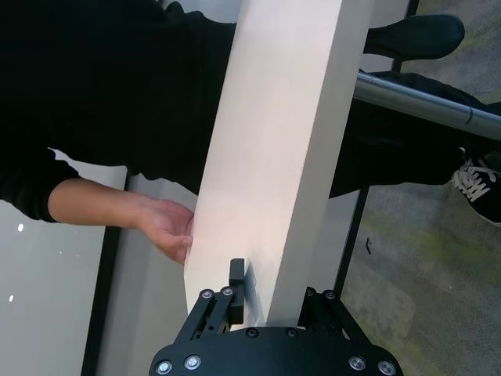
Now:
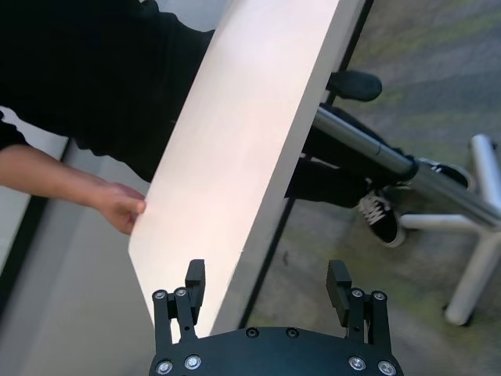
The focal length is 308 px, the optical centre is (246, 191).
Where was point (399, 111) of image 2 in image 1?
[495, 53]
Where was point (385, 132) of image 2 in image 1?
[477, 84]
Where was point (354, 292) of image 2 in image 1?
on the gripper
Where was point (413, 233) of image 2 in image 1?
out of view
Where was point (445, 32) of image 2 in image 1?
out of view
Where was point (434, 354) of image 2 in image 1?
out of view
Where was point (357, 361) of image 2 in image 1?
on the gripper
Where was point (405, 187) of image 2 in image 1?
out of view
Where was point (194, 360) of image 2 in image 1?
on the gripper
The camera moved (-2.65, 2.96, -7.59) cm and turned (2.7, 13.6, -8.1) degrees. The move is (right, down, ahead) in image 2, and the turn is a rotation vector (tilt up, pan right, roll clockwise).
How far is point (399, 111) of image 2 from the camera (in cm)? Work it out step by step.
Same point in image 1: (495, 53)
Lens distortion: small
With the camera's turn undone = (495, 53) rotated by (-2.7, -13.6, 8.1) degrees = (402, 114)
Disparity in x = 402 − 399 = 3 px, too small to triangulate
Estimated depth ≈ 113.6 cm
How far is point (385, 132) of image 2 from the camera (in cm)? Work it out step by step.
Same point in image 1: (477, 84)
Lens distortion: small
With the camera's turn undone = (477, 84) rotated by (-2.7, -13.6, 8.1) degrees = (386, 137)
Disparity in y = 137 − 132 = 5 px, too small to triangulate
Estimated depth ≈ 116.2 cm
